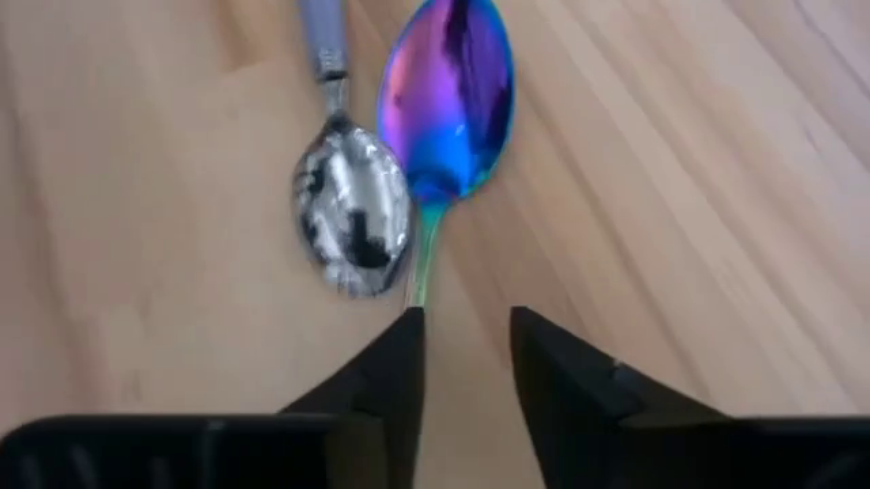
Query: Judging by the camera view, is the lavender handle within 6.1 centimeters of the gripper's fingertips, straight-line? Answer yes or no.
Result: No
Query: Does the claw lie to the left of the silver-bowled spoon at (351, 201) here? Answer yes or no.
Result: No
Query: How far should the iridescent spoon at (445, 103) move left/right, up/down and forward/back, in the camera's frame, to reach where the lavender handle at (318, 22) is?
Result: Left 4.3 centimeters, up 3.4 centimeters and forward 1.8 centimeters
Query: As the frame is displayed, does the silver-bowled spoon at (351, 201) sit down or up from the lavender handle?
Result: Down
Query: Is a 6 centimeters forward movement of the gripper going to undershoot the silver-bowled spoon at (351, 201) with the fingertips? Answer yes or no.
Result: No
